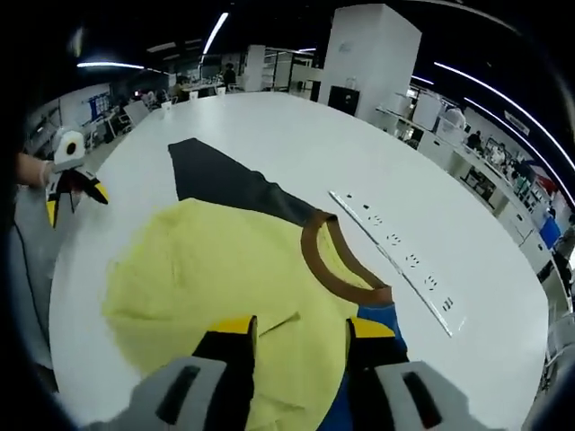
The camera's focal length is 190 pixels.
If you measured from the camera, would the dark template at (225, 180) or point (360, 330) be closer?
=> point (360, 330)
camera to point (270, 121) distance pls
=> 59.1 cm
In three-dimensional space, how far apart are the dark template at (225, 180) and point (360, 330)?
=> 30.2 cm
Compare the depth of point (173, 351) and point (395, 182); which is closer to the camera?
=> point (173, 351)
